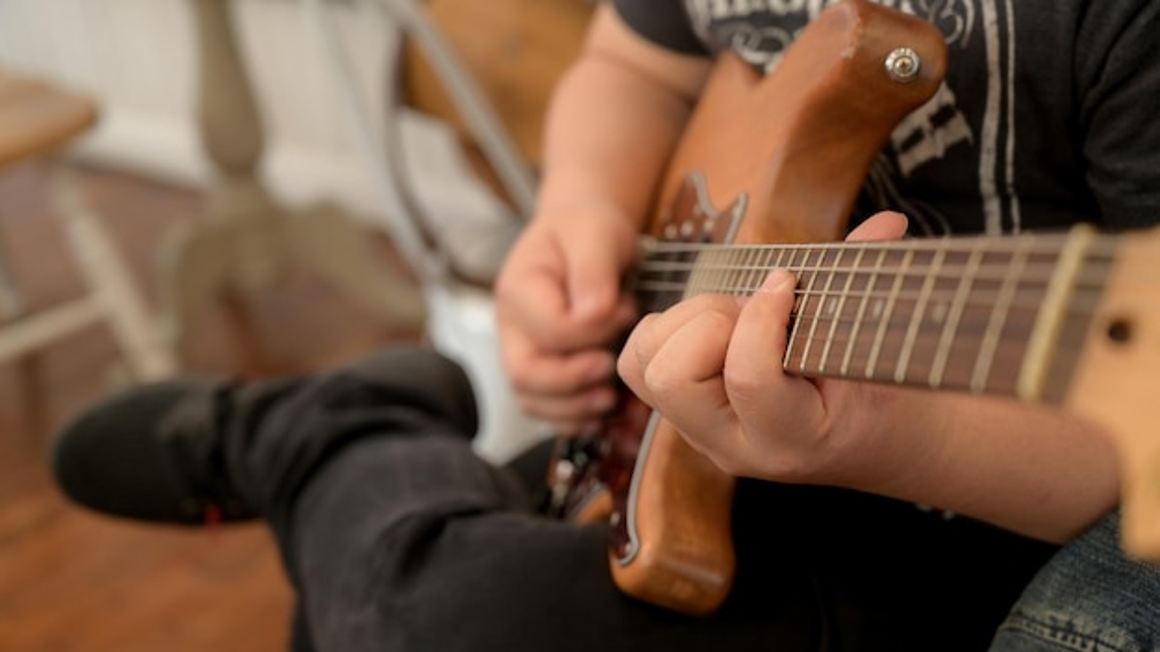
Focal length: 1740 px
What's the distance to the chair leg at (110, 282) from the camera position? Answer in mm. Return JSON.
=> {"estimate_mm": 2857}
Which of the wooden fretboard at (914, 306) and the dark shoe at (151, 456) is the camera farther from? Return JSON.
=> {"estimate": "dark shoe"}
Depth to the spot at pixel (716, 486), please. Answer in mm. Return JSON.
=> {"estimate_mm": 1301}
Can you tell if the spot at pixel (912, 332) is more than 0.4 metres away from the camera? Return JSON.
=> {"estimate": true}
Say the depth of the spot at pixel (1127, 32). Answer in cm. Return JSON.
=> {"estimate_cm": 120.9}
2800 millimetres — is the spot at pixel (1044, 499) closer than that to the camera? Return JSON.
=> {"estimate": true}
